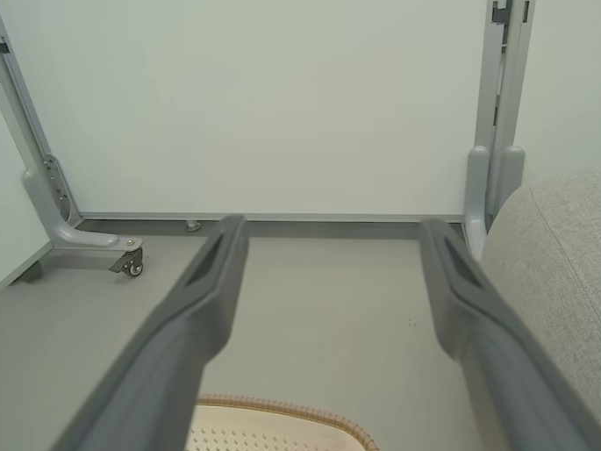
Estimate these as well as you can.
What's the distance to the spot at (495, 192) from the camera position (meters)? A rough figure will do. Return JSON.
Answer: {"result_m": 0.85}
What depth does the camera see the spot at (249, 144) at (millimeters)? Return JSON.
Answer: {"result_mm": 915}
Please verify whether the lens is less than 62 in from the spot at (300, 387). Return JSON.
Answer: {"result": true}
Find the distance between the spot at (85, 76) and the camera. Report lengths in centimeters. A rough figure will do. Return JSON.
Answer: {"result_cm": 90}
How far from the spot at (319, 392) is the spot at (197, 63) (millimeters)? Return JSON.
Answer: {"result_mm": 643}
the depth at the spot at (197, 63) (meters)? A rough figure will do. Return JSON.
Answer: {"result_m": 0.84}
